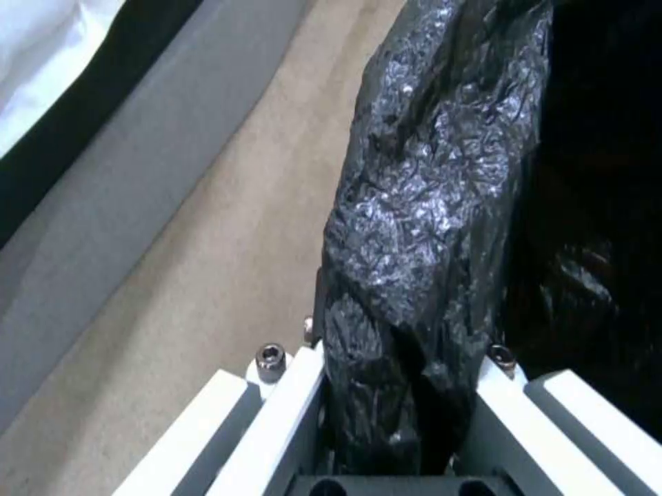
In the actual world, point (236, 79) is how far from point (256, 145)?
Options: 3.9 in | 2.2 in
3.9 in

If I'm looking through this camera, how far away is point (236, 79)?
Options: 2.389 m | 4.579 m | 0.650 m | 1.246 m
0.650 m

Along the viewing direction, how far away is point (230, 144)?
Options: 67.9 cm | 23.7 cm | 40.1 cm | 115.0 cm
67.9 cm

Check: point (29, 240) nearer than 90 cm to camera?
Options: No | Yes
Yes

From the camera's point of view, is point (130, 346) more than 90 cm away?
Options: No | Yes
No

